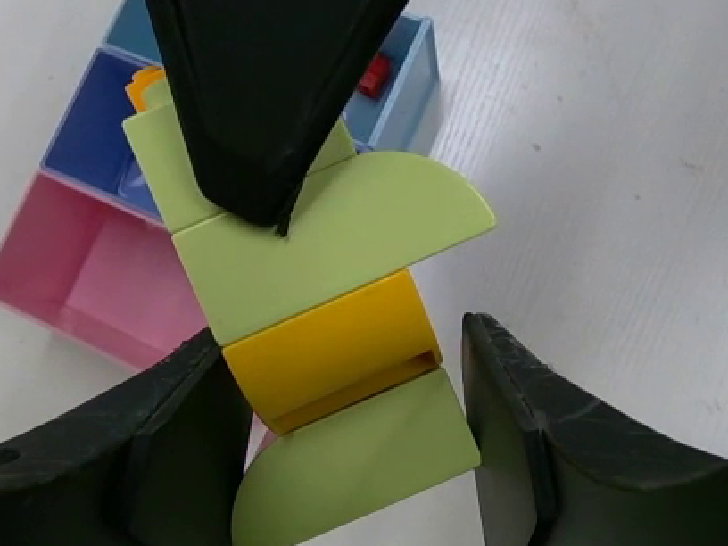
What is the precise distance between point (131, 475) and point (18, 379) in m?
0.411

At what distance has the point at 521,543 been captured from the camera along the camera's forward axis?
0.083 meters

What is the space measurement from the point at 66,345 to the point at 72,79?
176 mm

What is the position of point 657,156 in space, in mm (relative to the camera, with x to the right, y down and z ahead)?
(168, -67, 392)

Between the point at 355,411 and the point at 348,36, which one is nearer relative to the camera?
the point at 348,36

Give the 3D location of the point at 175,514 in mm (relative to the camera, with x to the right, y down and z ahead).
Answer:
(-25, 32, 93)

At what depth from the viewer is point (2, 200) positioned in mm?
460

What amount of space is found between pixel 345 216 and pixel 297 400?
0.105ft

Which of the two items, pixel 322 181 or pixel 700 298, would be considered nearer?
pixel 322 181

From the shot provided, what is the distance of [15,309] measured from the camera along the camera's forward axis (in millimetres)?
367

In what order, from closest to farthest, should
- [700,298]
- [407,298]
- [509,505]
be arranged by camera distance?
[509,505] → [407,298] → [700,298]

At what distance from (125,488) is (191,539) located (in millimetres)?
28

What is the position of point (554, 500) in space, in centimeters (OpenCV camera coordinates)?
(1.9, 2.3, 6.9)

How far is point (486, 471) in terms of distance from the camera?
0.371ft

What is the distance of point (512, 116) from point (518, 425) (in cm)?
35.0

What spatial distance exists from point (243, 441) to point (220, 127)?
0.062m

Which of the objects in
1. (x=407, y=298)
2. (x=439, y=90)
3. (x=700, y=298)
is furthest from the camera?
(x=439, y=90)

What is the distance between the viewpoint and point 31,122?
0.465m

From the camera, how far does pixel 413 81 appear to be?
36.5 centimetres

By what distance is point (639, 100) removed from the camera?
398 mm

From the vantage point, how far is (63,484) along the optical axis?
2.51 inches

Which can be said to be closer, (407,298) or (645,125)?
(407,298)

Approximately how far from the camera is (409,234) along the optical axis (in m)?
0.109
